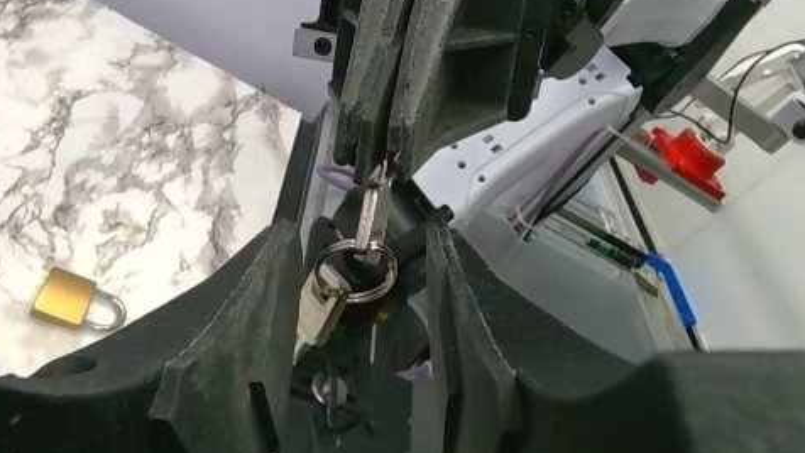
With a forward move of 50 millimeters, do the fingertips end up beyond where they'd be level with the brass padlock?

No.

Could you check whether the gripper is right or left of the brass padlock in this image?

right

